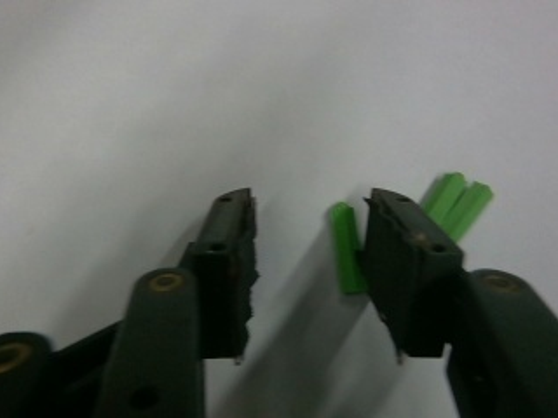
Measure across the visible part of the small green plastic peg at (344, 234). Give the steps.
Physical size ≈ 2.7 cm
Edge pixels: (340, 202), (353, 293)
Size in pixels = √((353 − 340)² + (293 − 202)²) = 92 px
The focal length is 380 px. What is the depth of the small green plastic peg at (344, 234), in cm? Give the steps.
Distance from the camera = focal length × physical size / size in pixels = 380 × 2.7 / 92 = 11.2 cm
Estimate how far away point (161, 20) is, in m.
0.128
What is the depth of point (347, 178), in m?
0.116
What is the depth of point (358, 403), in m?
0.103
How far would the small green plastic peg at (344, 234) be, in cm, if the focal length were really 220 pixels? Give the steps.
Distance from the camera = focal length × physical size / size in pixels = 220 × 2.7 / 92 = 6.5 cm
